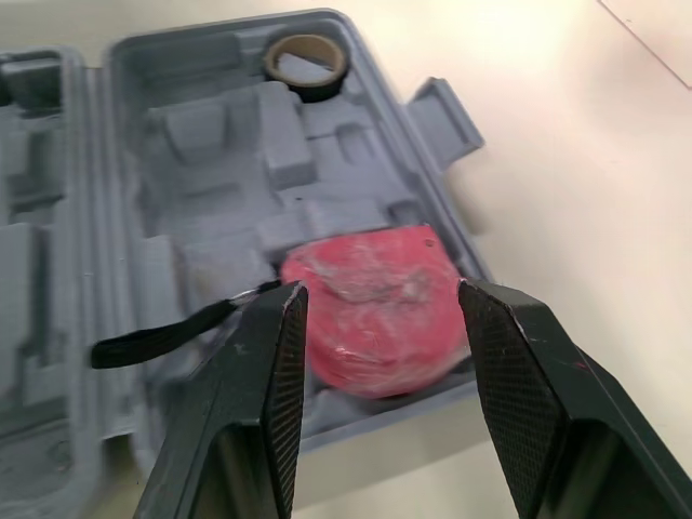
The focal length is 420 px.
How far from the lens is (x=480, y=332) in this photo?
3.55 inches

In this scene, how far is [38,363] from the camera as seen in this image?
129mm

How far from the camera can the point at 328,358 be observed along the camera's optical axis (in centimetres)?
12.5

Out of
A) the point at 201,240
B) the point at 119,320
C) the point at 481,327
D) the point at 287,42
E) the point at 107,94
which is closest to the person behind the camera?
the point at 481,327

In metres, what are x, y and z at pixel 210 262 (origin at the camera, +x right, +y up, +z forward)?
(-0.051, -0.001, 0.156)

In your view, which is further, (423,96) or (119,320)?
(423,96)

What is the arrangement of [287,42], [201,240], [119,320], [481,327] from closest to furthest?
[481,327]
[119,320]
[201,240]
[287,42]

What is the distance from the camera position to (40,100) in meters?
0.192

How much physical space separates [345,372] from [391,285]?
0.112ft

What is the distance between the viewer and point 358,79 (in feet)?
0.679

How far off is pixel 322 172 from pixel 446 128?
5.4 centimetres

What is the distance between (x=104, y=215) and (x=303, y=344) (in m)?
0.100

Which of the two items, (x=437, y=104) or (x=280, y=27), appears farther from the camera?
(x=280, y=27)

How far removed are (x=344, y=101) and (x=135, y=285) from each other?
0.127 m

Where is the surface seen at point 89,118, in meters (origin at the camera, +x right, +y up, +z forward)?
(-0.109, 0.060, 0.176)

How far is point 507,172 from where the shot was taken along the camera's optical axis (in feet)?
0.643

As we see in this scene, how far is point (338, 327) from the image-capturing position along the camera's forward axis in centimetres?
12.9

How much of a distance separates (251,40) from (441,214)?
5.27 inches

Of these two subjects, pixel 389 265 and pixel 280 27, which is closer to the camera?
pixel 389 265

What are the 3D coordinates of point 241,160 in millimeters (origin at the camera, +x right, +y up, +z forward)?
(-47, 44, 185)

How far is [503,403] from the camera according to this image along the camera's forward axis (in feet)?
0.249

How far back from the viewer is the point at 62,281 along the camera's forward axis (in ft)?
0.455

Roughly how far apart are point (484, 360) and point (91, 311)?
0.118 metres
